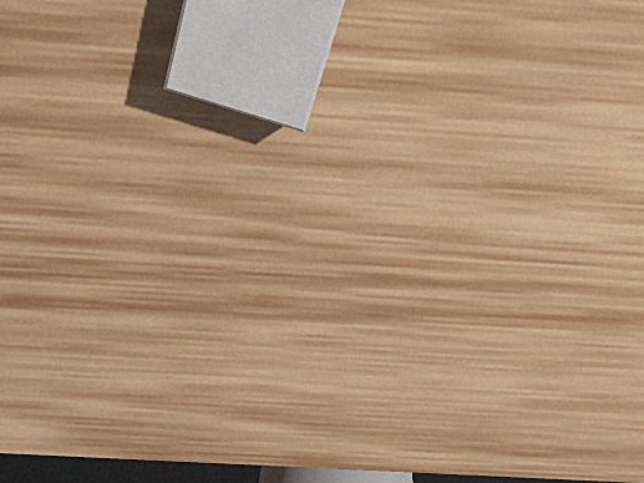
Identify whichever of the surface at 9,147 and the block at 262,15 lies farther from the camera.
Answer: The surface at 9,147 sits farther back.
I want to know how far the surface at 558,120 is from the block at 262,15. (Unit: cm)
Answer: Approximately 11.8 cm.
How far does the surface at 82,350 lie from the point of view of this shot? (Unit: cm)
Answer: Its depth is about 35.9 cm.
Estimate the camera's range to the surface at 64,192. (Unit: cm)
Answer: Its depth is about 32.6 cm.
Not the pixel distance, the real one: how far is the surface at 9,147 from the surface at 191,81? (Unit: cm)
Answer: Approximately 8.8 cm.
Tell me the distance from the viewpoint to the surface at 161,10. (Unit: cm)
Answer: 29.3 cm, roughly.
